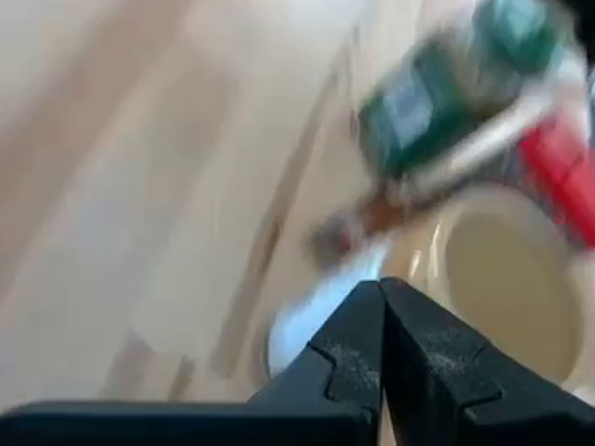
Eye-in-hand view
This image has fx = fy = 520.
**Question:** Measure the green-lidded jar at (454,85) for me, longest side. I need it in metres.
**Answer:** 0.113 m.

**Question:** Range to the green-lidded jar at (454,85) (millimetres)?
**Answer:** 235 mm.

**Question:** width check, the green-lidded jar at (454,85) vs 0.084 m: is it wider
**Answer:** No.

